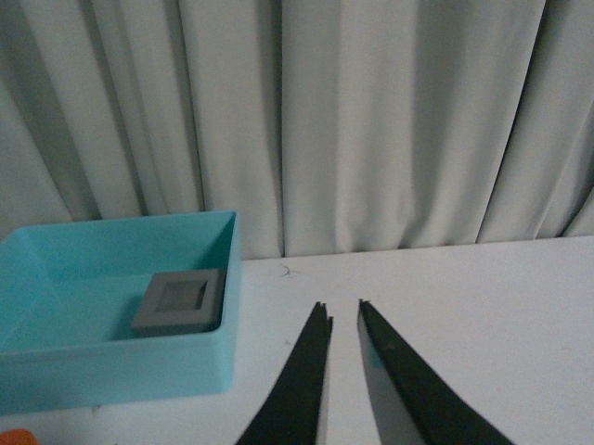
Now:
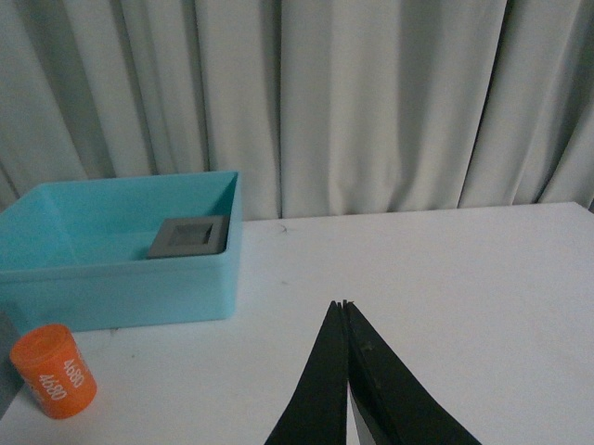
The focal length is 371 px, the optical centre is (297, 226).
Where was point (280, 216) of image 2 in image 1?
[283, 254]
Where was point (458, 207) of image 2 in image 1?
[476, 242]
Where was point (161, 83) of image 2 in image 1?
[146, 120]
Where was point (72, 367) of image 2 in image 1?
out of view
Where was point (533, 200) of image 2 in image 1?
[558, 234]
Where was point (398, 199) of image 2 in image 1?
[411, 235]
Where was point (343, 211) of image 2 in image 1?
[352, 249]
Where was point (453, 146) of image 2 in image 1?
[473, 179]
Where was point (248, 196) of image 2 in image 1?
[247, 234]
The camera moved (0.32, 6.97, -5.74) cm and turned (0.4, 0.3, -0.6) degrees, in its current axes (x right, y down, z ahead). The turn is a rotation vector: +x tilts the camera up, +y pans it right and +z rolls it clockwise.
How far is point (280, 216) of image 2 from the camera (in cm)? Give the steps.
Same point in image 1: (283, 254)
Lens distortion: small
With the camera's turn undone = (283, 254) rotated by (-0.4, -0.3, 0.6) degrees = (281, 256)
Shift in y = 256 - 216 = 40 px
Pixels from centre = 256 - 226 = 30 px
Depth = (focal length · move down - pixels from centre · move ahead) / shift = (371 · 6.97 - 30 · (-5.74)) / 40 = (2585.87 - (-172.2)) / 40 = 2758.07 / 40 = 69.0 cm
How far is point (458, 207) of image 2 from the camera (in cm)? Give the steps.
Same point in image 1: (476, 242)
Lens distortion: small
With the camera's turn undone = (476, 242) rotated by (-0.4, -0.3, 0.6) degrees = (473, 246)
Shift in y = 246 - 207 = 39 px
Pixels from centre = 246 - 226 = 20 px
Depth = (focal length · move down - pixels from centre · move ahead) / shift = (371 · 6.97 - 20 · (-5.74)) / 39 = (2585.87 - (-114.8)) / 39 = 2700.67 / 39 = 69.2 cm
